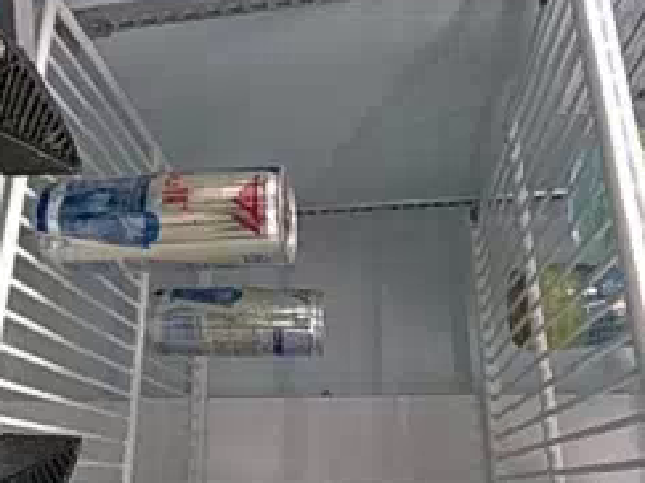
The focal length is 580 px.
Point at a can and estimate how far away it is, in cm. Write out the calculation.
Position in the image: (211, 322)
Endpoints: (149, 321), (322, 321)
Size in pixels = 322 - 149 = 173 px
Physical size ≈ 12.9 cm
Depth = focal length * physical size / size in pixels = 580 * 12.9 / 173 = 43.2 cm
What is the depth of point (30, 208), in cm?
30.7
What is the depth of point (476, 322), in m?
0.581
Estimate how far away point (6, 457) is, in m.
0.150
